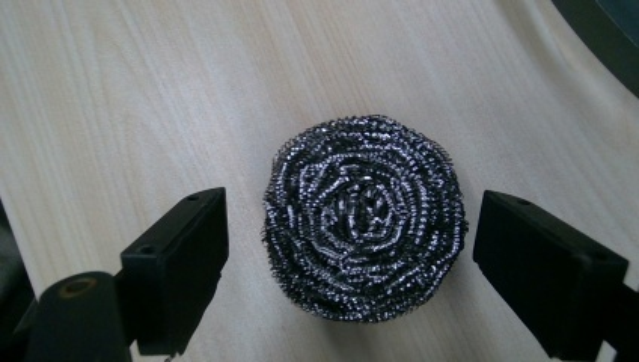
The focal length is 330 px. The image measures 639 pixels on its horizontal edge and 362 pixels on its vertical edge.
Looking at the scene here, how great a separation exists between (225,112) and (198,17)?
0.04 metres

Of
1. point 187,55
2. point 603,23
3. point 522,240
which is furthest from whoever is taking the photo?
point 187,55

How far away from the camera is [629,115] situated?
114 mm

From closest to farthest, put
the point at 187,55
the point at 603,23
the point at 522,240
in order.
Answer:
the point at 522,240
the point at 603,23
the point at 187,55

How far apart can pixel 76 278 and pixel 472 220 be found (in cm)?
11.7

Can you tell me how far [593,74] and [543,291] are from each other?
9.3 centimetres

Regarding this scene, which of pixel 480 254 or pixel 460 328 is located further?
pixel 460 328

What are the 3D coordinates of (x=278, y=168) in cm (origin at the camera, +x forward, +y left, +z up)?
(9.4, 1.2, 0.4)

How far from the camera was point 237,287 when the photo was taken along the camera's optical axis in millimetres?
128

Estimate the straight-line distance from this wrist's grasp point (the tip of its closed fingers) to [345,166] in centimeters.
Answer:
2.6

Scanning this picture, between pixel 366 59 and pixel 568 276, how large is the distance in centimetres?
9.6

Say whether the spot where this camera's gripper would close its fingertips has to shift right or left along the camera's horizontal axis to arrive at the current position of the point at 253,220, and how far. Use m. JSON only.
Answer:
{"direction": "left", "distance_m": 0.034}

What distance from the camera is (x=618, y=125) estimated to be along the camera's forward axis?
0.376ft

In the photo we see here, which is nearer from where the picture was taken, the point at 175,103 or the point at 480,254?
the point at 480,254

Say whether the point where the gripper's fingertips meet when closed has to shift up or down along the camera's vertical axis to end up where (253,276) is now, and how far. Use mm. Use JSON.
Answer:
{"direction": "down", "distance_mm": 31}

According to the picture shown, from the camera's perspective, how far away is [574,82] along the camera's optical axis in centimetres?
11.7

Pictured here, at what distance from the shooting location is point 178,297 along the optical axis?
6.7 centimetres

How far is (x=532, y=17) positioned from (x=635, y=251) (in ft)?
0.29

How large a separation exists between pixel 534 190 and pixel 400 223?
0.06 metres

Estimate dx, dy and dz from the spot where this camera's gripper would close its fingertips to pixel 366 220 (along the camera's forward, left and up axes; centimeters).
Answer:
(-2.5, -0.4, -0.4)

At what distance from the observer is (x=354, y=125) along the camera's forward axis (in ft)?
0.30

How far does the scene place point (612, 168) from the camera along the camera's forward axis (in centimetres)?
11.4

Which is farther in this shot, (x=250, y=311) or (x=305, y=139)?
(x=250, y=311)

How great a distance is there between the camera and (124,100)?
13.6cm

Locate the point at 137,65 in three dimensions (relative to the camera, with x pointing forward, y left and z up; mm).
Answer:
(136, 76, 48)

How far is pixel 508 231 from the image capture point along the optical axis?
78mm

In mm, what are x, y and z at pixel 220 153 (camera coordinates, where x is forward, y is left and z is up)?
(131, 39, 11)
